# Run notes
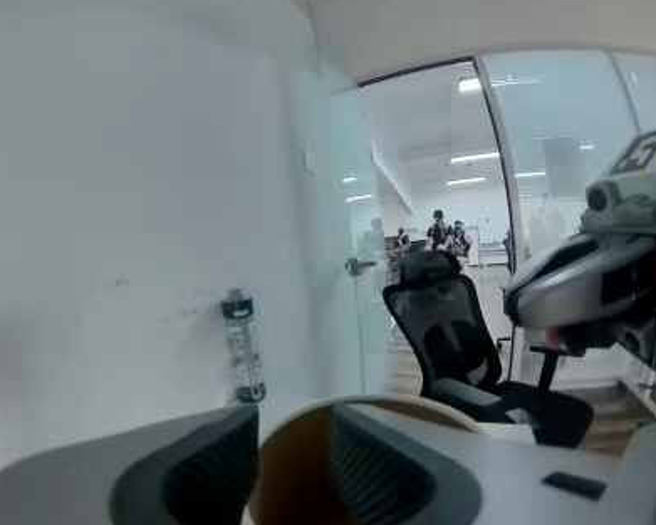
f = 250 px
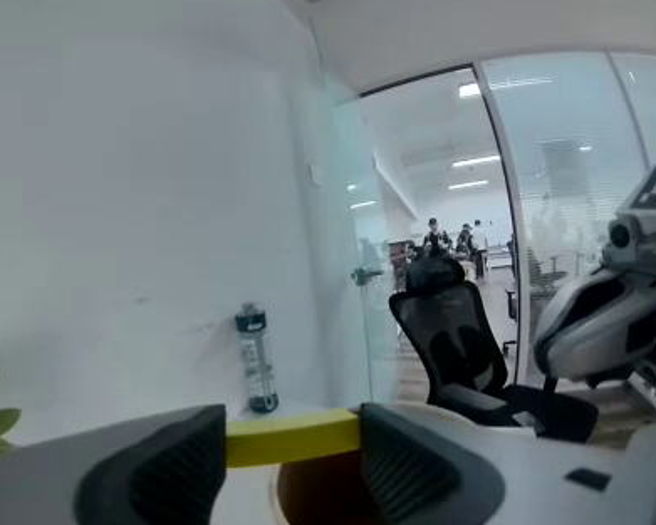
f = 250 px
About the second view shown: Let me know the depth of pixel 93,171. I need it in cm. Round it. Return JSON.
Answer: {"estimate_cm": 29}
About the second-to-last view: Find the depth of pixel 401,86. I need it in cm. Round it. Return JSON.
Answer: {"estimate_cm": 260}
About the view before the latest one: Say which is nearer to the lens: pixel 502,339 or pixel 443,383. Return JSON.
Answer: {"estimate": "pixel 443,383"}
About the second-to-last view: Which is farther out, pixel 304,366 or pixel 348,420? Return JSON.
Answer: {"estimate": "pixel 304,366"}
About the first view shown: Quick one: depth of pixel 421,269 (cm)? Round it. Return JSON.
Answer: {"estimate_cm": 119}
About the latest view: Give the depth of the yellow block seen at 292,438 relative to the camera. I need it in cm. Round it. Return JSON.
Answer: {"estimate_cm": 9}
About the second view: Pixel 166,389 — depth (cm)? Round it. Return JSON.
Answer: {"estimate_cm": 36}
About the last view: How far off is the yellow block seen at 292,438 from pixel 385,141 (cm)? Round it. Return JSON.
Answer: {"estimate_cm": 365}
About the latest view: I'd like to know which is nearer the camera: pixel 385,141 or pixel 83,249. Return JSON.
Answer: {"estimate": "pixel 83,249"}
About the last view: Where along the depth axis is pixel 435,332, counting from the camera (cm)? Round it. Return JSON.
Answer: {"estimate_cm": 108}
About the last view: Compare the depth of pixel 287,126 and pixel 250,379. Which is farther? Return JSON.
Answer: {"estimate": "pixel 287,126"}
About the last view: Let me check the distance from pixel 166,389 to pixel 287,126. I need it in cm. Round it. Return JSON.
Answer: {"estimate_cm": 91}
